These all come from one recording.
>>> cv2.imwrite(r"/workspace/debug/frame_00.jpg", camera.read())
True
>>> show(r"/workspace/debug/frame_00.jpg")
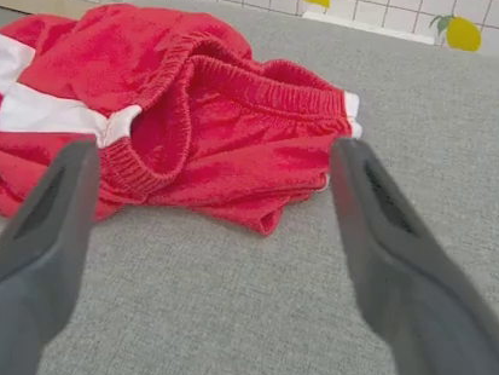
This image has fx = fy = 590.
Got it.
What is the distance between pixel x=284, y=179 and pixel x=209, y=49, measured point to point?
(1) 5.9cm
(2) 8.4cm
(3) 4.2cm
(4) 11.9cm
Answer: (2) 8.4cm
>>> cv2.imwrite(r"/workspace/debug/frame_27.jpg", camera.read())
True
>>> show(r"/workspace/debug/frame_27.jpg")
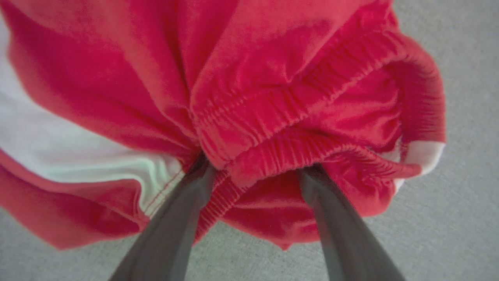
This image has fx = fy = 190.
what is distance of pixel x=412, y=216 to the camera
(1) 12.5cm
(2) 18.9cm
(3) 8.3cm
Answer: (1) 12.5cm
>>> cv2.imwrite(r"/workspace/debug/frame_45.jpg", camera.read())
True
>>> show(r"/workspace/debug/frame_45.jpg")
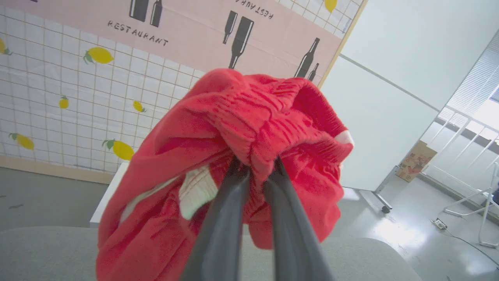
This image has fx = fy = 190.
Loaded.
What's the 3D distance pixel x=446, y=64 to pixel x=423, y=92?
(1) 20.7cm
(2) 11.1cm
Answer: (1) 20.7cm
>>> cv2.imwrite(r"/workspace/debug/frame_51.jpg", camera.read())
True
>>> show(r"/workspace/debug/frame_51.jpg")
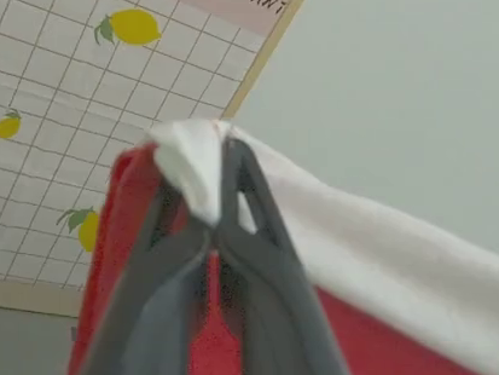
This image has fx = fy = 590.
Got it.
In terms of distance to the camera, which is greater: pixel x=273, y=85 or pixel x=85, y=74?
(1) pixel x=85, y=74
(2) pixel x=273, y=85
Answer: (2) pixel x=273, y=85
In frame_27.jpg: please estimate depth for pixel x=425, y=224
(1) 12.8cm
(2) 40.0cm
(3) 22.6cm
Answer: (1) 12.8cm
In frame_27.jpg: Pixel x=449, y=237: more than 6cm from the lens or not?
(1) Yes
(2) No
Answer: (1) Yes
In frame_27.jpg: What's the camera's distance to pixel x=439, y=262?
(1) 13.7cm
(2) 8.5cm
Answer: (1) 13.7cm
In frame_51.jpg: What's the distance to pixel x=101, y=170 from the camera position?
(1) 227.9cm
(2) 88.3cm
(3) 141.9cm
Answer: (2) 88.3cm
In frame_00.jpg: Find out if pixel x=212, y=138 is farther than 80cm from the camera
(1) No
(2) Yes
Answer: (1) No
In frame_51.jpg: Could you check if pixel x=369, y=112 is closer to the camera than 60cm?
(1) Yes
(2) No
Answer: (2) No
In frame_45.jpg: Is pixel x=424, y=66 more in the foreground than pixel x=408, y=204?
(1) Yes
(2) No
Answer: (1) Yes
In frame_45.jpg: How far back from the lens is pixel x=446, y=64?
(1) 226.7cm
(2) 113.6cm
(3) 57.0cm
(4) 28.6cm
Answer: (2) 113.6cm
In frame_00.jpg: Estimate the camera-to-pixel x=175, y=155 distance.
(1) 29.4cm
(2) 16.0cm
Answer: (1) 29.4cm
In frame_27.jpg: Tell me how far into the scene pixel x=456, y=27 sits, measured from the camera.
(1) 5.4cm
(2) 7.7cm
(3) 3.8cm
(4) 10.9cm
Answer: (4) 10.9cm
